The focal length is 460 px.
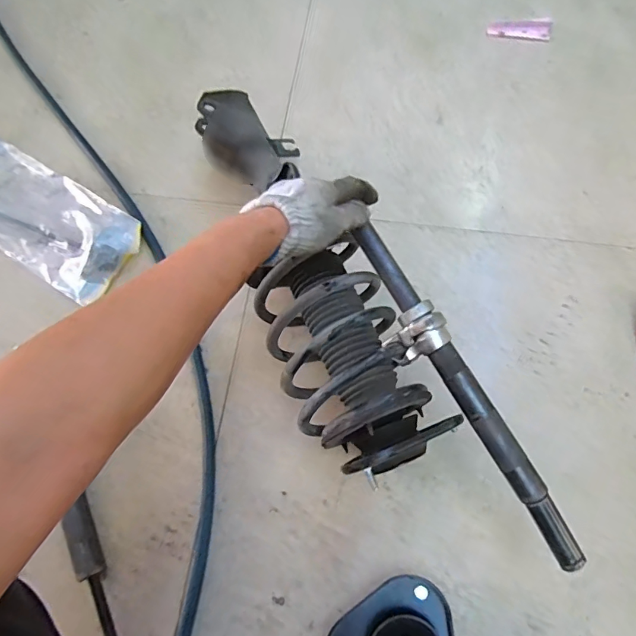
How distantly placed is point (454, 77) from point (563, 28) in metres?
0.248

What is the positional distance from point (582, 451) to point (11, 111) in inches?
42.01

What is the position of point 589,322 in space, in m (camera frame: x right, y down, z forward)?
(0.395, 0.008, 0.631)

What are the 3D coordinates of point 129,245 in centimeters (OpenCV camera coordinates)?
(-27.4, -10.5, 70.5)

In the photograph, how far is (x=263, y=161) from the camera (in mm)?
692

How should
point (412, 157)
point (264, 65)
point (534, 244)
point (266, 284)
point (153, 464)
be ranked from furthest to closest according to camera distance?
point (264, 65)
point (412, 157)
point (534, 244)
point (153, 464)
point (266, 284)

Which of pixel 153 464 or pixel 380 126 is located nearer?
pixel 153 464

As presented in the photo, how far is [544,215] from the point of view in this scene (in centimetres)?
70.9

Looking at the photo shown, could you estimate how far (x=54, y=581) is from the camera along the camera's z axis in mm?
570

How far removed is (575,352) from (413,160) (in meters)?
0.402

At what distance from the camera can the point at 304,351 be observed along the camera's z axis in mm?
492

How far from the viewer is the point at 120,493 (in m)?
0.591

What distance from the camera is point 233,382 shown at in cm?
63.4

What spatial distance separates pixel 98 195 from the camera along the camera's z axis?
764 mm

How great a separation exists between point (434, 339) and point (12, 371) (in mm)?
366

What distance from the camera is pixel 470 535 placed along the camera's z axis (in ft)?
1.797

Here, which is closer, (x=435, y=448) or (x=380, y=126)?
(x=435, y=448)

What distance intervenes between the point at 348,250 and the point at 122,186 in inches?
16.38

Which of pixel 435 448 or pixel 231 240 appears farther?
pixel 435 448

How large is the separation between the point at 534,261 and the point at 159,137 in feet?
2.131

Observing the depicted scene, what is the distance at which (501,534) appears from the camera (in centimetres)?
54.3

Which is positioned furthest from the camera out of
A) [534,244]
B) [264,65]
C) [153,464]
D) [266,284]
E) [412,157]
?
[264,65]

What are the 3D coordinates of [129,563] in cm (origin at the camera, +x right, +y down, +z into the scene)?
(-22.2, 29.6, 56.1)
